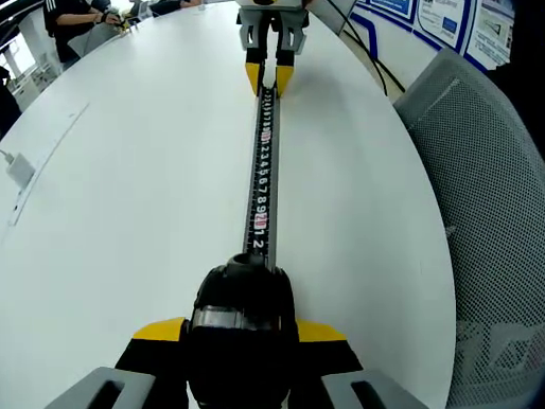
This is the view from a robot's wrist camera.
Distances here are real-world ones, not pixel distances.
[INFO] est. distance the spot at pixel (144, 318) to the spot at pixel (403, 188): 28.4 centimeters
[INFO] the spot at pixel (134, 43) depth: 56.6 centimeters
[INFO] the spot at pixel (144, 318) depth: 13.9 centimeters
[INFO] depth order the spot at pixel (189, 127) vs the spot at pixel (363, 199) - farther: The spot at pixel (189, 127)
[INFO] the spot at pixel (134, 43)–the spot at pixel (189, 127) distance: 72.7 centimeters
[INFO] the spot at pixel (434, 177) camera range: 24.6 centimeters
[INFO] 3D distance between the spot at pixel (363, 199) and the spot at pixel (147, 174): 22.9 centimeters
